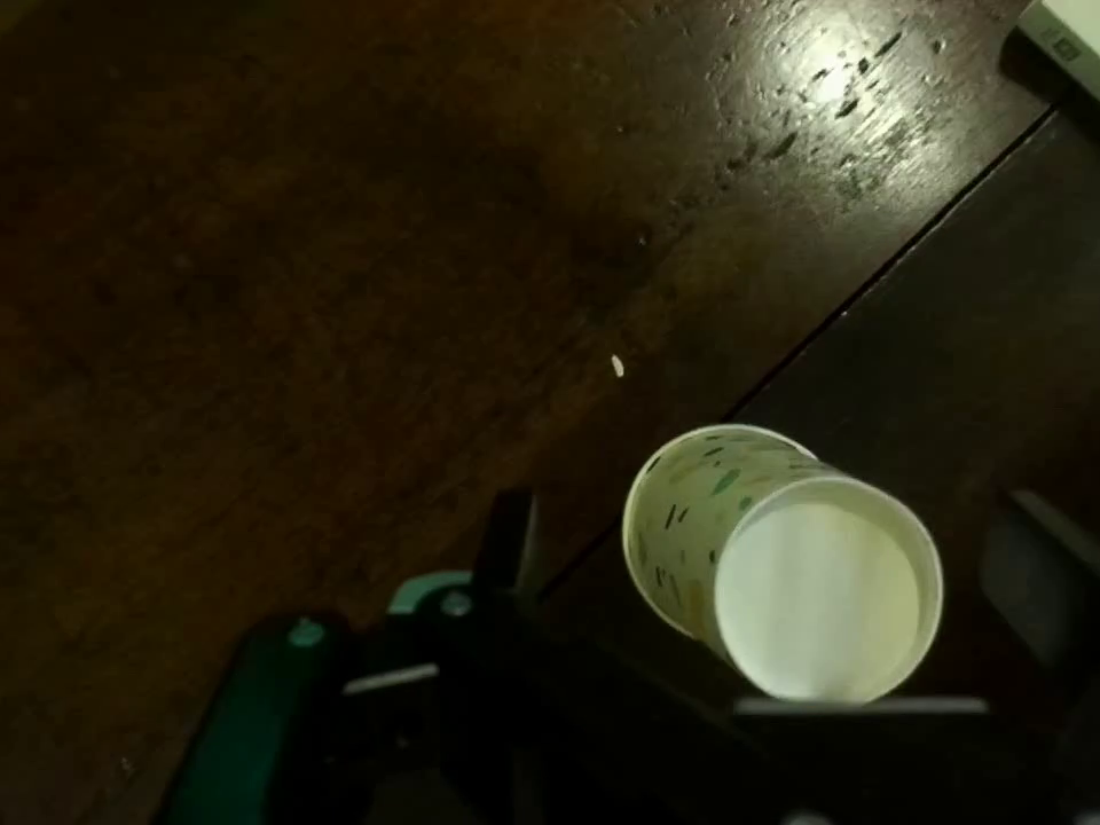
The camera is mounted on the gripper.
(1) Do you know how wide the cup is, in centimetres? No need to be exact.
Solution: 6
(2) From this vantage point, how far off is the cup, in centimetres? No need to be exact.
Solution: 22
